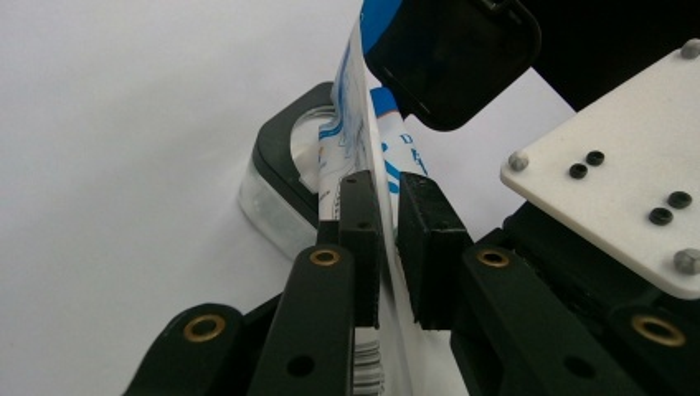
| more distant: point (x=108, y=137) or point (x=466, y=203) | Point (x=466, y=203). |
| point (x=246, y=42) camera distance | 292mm. |
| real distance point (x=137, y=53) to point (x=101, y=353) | 196mm. |
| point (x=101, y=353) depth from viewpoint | 181mm. |
